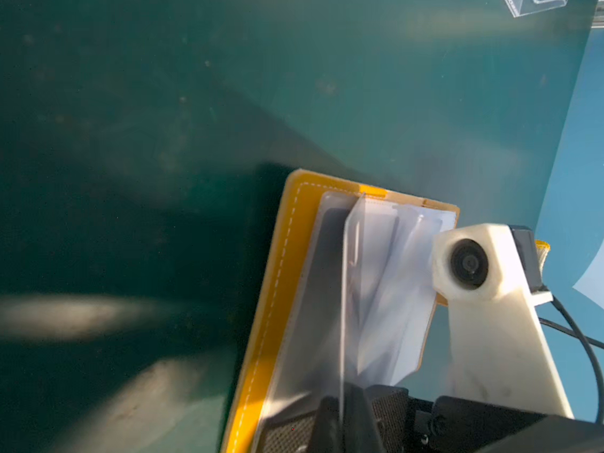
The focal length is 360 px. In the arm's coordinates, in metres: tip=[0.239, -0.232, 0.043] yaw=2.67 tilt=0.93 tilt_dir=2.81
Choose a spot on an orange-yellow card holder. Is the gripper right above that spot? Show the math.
Orange-yellow card holder: pixel (271, 294)
Going straight down, the gripper lands at: (263, 365)
Offset right in the image: about 0.006 m
Offset up in the image: about 0.020 m
Image right, in the arm's axes = (cos(yaw), sin(yaw)) = (cos(2.67), sin(2.67)) = (-0.891, 0.454)
Image up, in the arm's axes = (-sin(yaw), cos(yaw)) = (-0.454, -0.891)
Move = offset right * image right + offset up * image up = 0.006 * (-0.891, 0.454) + 0.020 * (-0.454, -0.891) = (-0.014, -0.015) m
Goal = tip + move = (0.239, -0.232) + (-0.014, -0.015) = (0.225, -0.247) m
Length of the move = sqrt((-0.014)^2 + (-0.015)^2) = 0.021 m
Lined up (within 0.02 m)? 0.021 >= 0.02, so no
